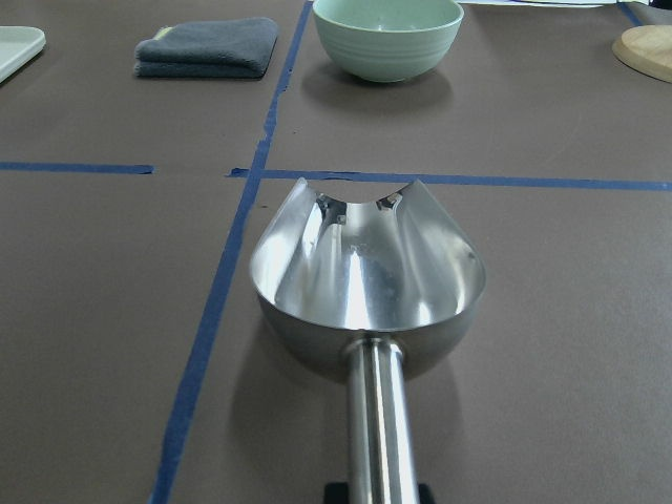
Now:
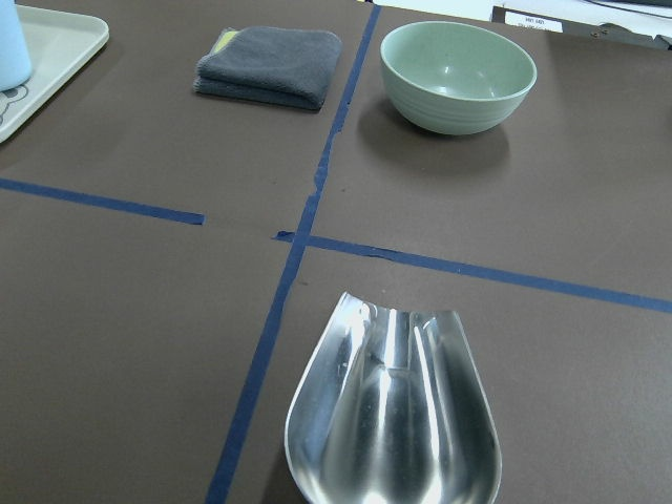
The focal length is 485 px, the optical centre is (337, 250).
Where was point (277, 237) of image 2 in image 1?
[231, 175]
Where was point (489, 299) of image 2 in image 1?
[453, 199]
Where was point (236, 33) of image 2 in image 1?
[173, 27]
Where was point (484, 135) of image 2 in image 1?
[426, 80]
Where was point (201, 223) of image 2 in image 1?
[150, 172]
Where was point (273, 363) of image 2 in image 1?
[238, 274]
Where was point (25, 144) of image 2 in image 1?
out of view
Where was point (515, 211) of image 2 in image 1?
[465, 131]
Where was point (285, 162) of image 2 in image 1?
[232, 118]
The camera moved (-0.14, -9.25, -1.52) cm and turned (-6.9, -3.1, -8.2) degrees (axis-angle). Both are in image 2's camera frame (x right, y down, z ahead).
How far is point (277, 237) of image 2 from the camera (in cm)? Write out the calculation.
Match in image 1: (231, 175)
Lens distortion: small
With the camera's turn undone = (231, 175) rotated by (6.9, 3.1, 8.2) degrees = (272, 102)
Shift in y = 102 - 237 = -135 px
Pixels from centre = 102 - 250 = -148 px
Depth = (focal length * move down - pixels from centre * move ahead) / shift = (485 * (-9.25) - (-148) * (-1.52)) / (-135) = (-4486.25 - 224.96) / (-135) = -4711.21 / (-135) = 34.9 cm
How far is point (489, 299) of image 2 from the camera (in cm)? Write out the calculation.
Match in image 1: (453, 199)
Lens distortion: small
With the camera's turn undone = (453, 199) rotated by (6.9, 3.1, 8.2) degrees = (494, 158)
Shift in y = 158 - 299 = -141 px
Pixels from centre = 158 - 250 = -92 px
Depth = (focal length * move down - pixels from centre * move ahead) / shift = (485 * (-9.25) - (-92) * (-1.52)) / (-141) = (-4486.25 - 139.84) / (-141) = -4626.09 / (-141) = 32.8 cm
